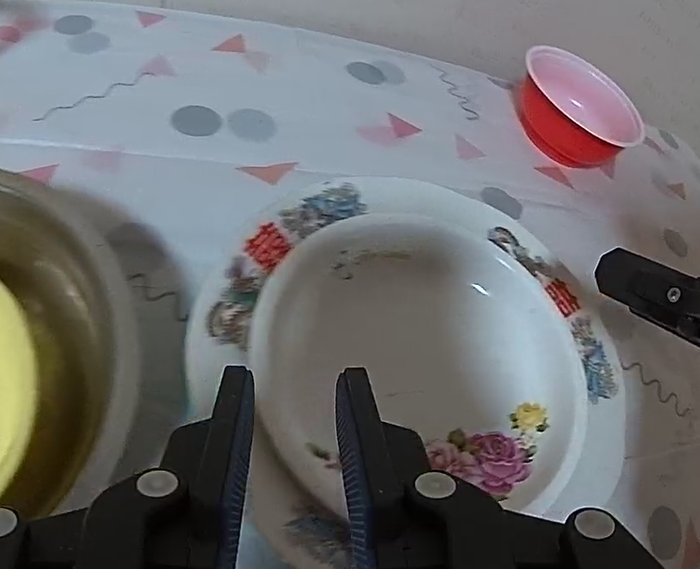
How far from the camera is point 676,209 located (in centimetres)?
41.2

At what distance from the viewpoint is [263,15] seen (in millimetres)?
397

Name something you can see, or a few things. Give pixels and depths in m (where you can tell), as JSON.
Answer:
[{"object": "wider patterned plate", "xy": [262, 246], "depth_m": 0.221}, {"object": "small red bowl", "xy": [577, 118]}, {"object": "steel bowl", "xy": [39, 228], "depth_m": 0.180}, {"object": "patterned cloth", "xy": [209, 125], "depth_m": 0.301}]

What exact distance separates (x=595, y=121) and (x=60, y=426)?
0.448m

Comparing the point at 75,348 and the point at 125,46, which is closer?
the point at 75,348

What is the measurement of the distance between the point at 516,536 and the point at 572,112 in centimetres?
42.8

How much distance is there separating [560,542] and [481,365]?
175 mm

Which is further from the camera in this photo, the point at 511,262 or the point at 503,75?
the point at 503,75

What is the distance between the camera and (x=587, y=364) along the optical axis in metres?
0.239

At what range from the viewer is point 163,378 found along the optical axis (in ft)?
0.690

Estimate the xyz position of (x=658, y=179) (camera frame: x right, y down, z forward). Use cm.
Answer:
(29.6, -9.2, 43.3)

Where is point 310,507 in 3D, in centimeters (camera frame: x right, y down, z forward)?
(-1.2, 7.6, 16.9)

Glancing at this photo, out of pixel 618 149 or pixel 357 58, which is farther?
pixel 357 58

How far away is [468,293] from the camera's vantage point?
26.1 cm

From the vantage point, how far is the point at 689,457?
0.268 m

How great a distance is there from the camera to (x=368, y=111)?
1.156ft

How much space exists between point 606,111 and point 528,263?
0.235 metres

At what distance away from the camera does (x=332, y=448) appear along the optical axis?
200mm
